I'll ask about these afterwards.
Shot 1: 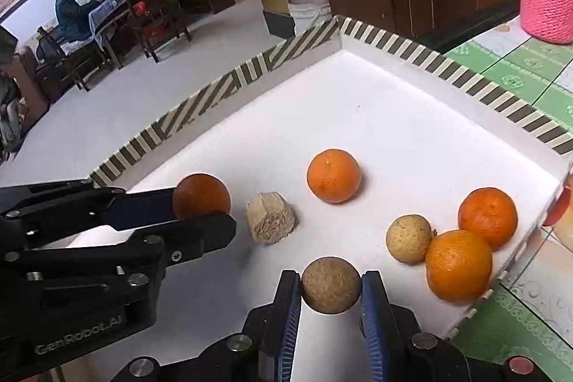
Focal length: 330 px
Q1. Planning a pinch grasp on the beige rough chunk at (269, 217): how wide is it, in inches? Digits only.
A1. 1

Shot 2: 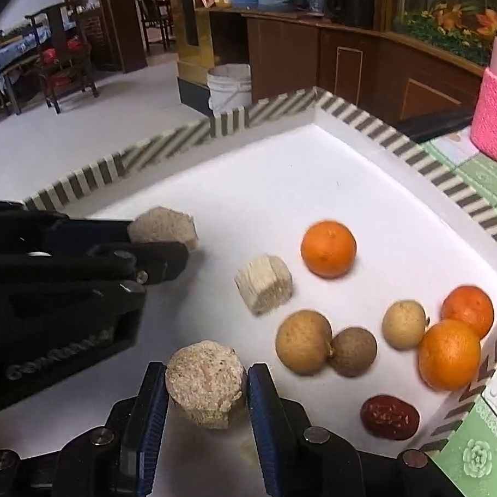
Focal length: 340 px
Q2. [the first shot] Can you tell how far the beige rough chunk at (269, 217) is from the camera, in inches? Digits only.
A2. 7

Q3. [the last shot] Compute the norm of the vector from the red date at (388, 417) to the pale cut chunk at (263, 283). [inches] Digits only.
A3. 3

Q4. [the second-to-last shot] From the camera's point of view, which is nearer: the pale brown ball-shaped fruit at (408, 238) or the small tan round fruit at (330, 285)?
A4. small tan round fruit

